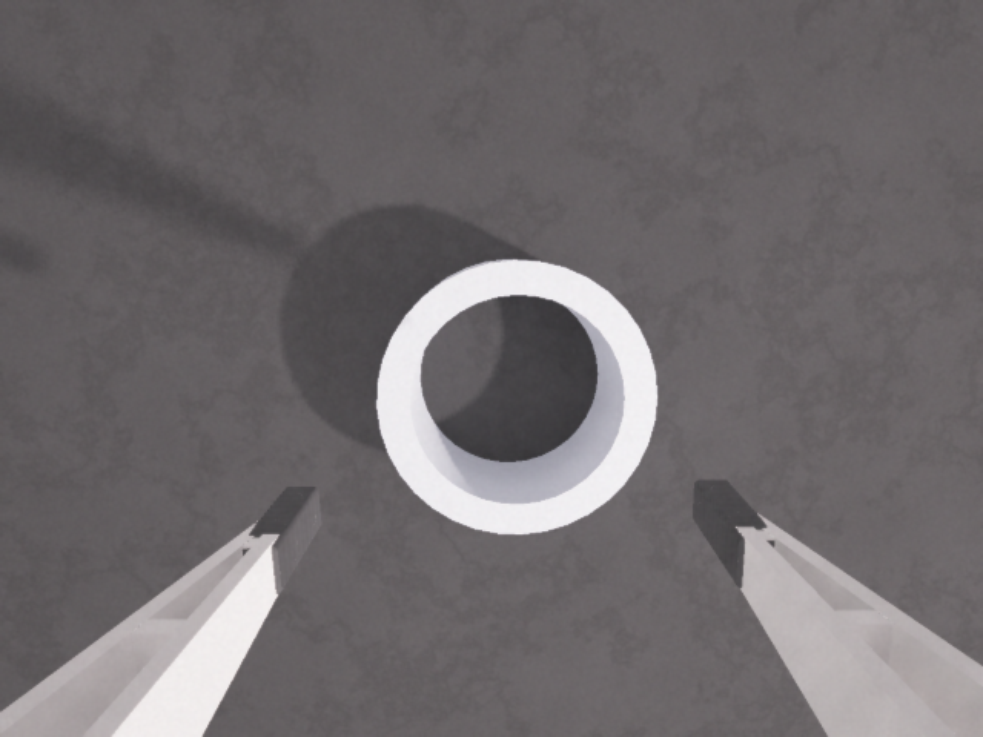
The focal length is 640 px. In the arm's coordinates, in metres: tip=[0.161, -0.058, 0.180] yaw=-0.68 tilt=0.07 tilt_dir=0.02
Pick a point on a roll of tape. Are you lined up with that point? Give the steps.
Roll of tape: at (553, 473)
Where the gripper would land: (488, 387)
Offset right in the picture ≈ 0.025 m
Offset up in the picture ≈ -0.030 m
Picture right, in the arm's axes = (cos(yaw), sin(yaw)) = (cos(-0.68), sin(-0.68)) = (0.778, -0.629)
Picture up, in the arm's axes = (-sin(yaw), cos(yaw)) = (0.629, 0.778)
Move = offset right × picture right + offset up × picture up = 0.025 × (0.778, -0.629) + (-0.030) × (0.629, 0.778) = (0.001, -0.039) m
Target = tip + move = (0.161, -0.058) + (0.001, -0.039) = (0.162, -0.097) m
Length of the move = √(0.001² + (-0.039)²) = 0.039 m
Lined up (within 0.02 m)? 0.039 ≥ 0.02, so no
